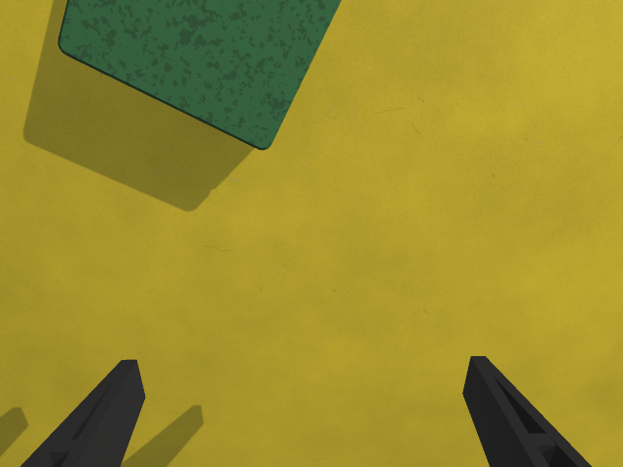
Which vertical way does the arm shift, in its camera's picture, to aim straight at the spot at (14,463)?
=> Down.
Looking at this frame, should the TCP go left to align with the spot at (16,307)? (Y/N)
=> Y.
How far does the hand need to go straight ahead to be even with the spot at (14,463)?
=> Roughly 7.2 cm.
